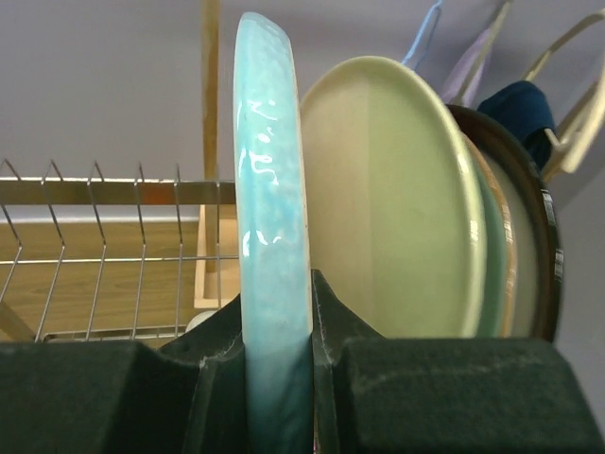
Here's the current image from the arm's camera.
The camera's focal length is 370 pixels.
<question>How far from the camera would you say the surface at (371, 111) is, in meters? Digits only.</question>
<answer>0.191</answer>
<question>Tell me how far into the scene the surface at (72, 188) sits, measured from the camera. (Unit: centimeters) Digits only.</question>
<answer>28.4</answer>
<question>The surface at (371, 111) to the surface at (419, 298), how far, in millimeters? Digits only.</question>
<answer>98</answer>
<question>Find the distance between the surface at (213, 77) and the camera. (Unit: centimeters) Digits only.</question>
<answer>39.0</answer>
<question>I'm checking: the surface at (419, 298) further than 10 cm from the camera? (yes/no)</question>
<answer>yes</answer>
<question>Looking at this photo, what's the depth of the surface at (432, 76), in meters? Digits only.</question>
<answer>0.587</answer>
